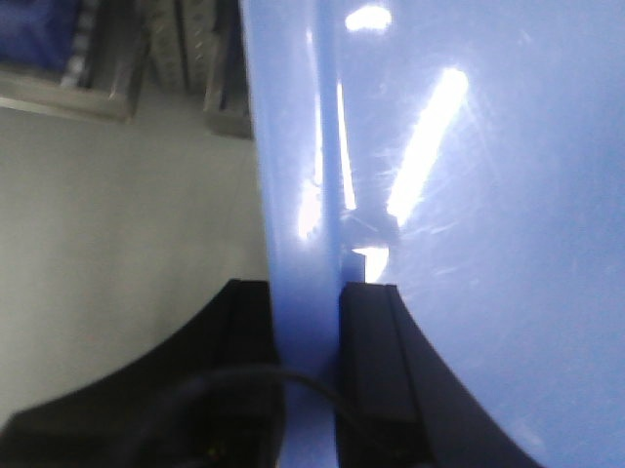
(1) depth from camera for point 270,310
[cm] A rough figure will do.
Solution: 10 centimetres from the camera.
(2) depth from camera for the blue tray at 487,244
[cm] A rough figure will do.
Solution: 16 centimetres from the camera.
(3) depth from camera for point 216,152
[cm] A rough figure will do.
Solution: 113 centimetres from the camera.
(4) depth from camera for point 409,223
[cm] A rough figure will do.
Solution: 16 centimetres from the camera.
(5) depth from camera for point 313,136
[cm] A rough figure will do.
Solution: 10 centimetres from the camera.
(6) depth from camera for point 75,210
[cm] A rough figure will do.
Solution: 111 centimetres from the camera.
